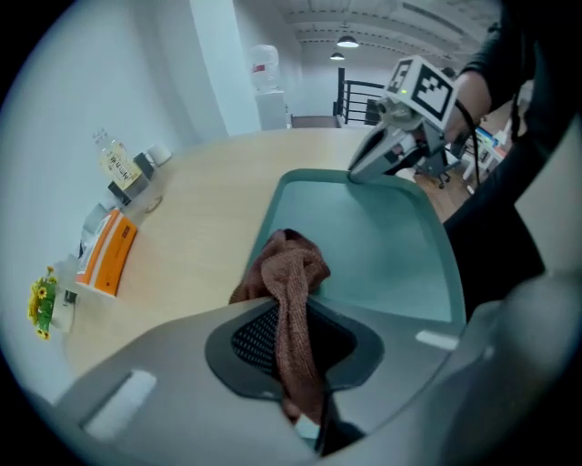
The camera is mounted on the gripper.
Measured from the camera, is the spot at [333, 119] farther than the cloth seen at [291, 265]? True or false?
true
